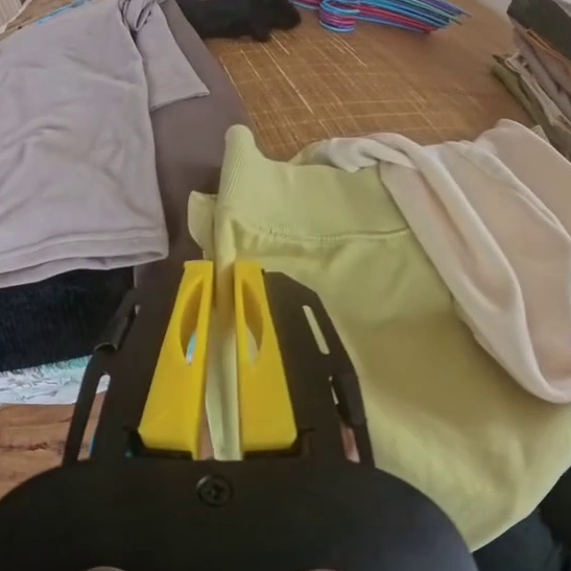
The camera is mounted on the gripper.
In camera coordinates, point 260,407 has a depth of 7 cm.
In camera coordinates, point 209,158 has a depth of 23 cm.
In camera coordinates, point 89,303 has a depth of 19 cm.
In camera coordinates, point 110,40 has a depth of 26 cm.
In camera coordinates, point 10,134 has a depth of 20 cm.
